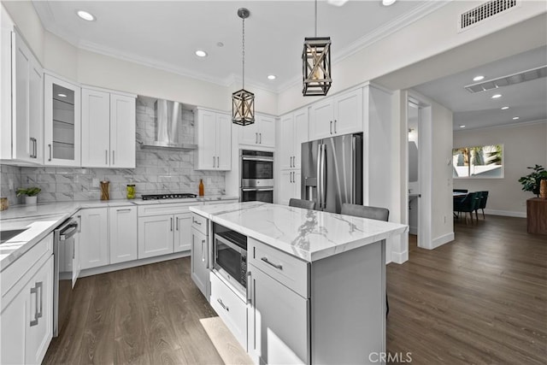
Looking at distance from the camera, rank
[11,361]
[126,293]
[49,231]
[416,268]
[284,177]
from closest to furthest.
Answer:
[11,361] → [49,231] → [126,293] → [416,268] → [284,177]

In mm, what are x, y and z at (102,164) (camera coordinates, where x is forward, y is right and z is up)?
(3199, -2319, 243)

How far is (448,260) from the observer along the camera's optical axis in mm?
3496

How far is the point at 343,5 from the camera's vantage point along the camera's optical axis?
2371mm

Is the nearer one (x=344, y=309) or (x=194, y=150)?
(x=344, y=309)

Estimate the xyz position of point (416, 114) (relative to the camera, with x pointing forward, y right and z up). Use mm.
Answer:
(4699, 2846, 1342)

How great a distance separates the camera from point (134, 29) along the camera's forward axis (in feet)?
9.21

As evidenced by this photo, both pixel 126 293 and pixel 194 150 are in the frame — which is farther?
pixel 194 150

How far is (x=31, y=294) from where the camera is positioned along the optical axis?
1.34m

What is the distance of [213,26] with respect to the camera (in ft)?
8.99

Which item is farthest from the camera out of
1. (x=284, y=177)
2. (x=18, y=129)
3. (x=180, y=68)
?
(x=284, y=177)

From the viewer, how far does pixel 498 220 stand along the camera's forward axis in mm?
6809

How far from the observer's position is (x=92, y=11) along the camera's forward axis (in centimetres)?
251

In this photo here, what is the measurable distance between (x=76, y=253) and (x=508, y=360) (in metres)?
3.88

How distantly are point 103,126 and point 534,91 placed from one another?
706cm

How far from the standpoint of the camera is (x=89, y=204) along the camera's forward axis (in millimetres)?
2914

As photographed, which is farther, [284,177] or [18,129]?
[284,177]

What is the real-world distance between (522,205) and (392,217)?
276 inches

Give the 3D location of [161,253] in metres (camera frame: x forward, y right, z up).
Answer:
(3.40, -1.61, -1.02)

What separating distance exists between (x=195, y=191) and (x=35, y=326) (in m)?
3.00

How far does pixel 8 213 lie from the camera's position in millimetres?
2123

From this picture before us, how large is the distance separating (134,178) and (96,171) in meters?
0.49

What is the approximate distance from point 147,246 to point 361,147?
3.22m
